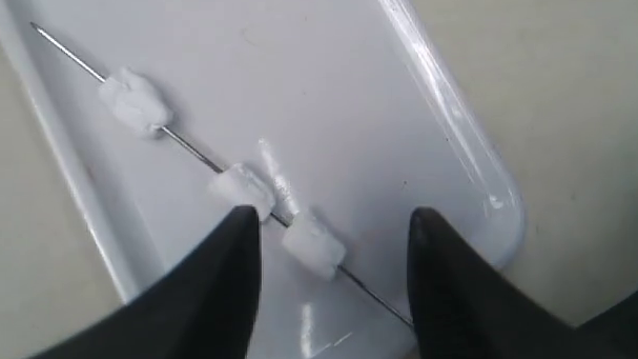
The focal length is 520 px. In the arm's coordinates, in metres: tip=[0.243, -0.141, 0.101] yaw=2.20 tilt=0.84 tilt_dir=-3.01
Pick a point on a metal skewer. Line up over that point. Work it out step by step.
Metal skewer: pixel (176, 136)
Where the gripper would land: (213, 264)
Error right in the image ≈ -0.021 m
Error up in the image ≈ 0.050 m
Image right, in the arm's axes = (cos(yaw), sin(yaw)) = (cos(2.20), sin(2.20)) = (-0.589, 0.808)
Image up, in the arm's axes = (-sin(yaw), cos(yaw)) = (-0.808, -0.589)
Move = error right * image right + error up * image up = -0.021 * (-0.589, 0.808) + 0.050 * (-0.808, -0.589) = (-0.028, -0.046) m
Target = tip + move = (0.243, -0.141) + (-0.028, -0.046) = (0.215, -0.187) m
Distance to move = sqrt((-0.028)^2 + (-0.046)^2) = 0.054 m
Already lined up (within 0.02 m)? 0.054 >= 0.02, so no
